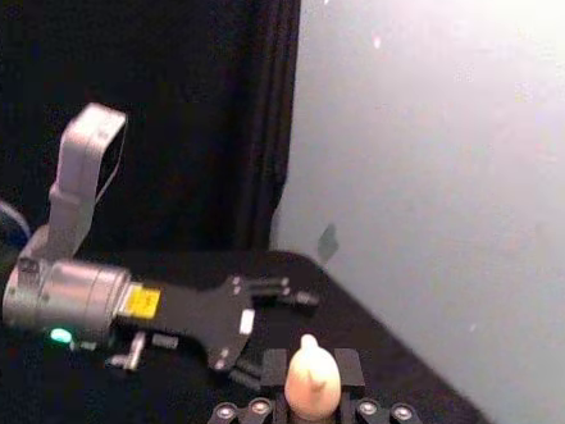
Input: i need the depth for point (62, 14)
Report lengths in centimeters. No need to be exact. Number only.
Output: 82
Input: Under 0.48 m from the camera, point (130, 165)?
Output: no
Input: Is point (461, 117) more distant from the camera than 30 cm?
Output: yes
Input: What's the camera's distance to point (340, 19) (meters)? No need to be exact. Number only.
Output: 0.82
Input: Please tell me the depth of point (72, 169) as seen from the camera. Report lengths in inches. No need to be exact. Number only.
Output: 11
